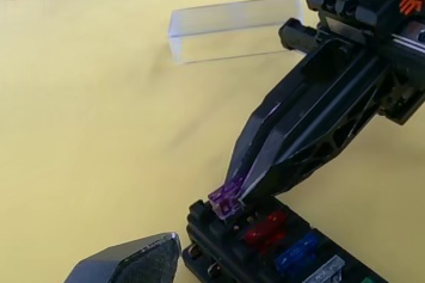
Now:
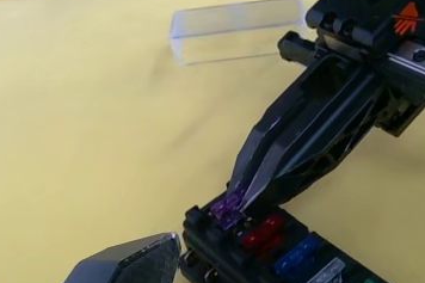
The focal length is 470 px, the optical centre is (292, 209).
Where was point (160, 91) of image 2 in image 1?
[159, 88]
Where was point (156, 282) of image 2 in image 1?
on the gripper
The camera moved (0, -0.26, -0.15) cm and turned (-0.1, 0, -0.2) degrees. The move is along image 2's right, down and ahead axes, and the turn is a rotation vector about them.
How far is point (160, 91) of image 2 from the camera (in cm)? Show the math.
In image 1: (159, 88)
Lens distortion: small
Without the rotation = (159, 88) rotated by (0.1, 0, 0.2) degrees = (159, 87)
Shift in y = 87 - 91 = -4 px, too small to triangulate
Depth ~ 31.4 cm
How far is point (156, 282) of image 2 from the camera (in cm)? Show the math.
In image 1: it moves with the camera, so can't triangulate
Depth ~ 9.0 cm
